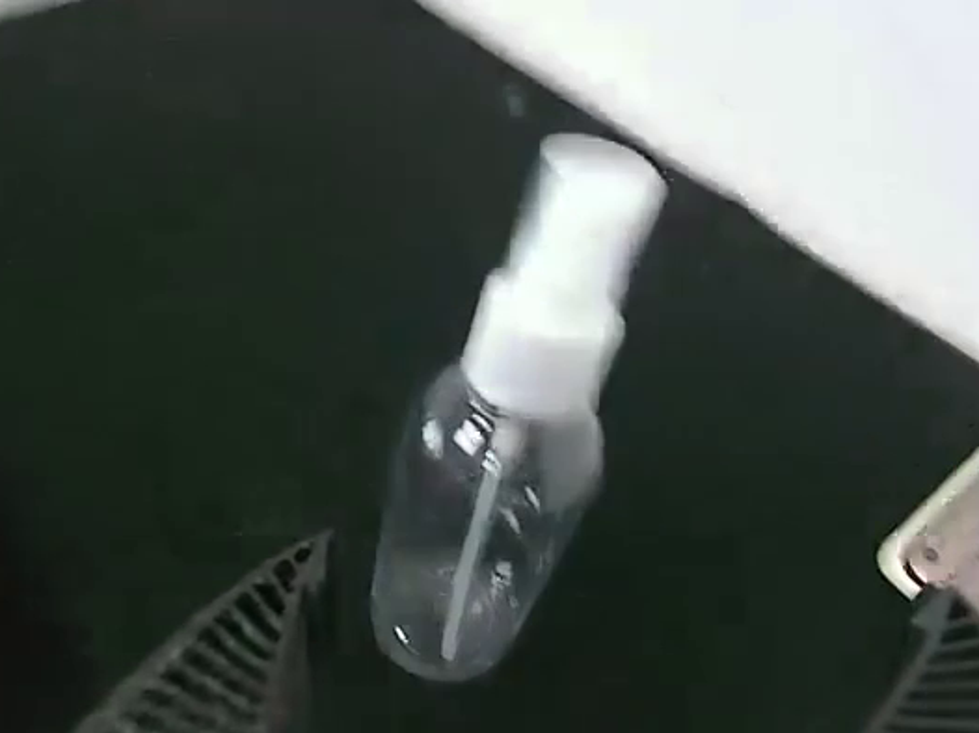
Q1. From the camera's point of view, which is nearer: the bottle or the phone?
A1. the bottle

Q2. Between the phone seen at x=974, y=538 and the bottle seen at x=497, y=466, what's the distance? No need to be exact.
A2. ~196 mm

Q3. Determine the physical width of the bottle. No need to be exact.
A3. ~33 mm

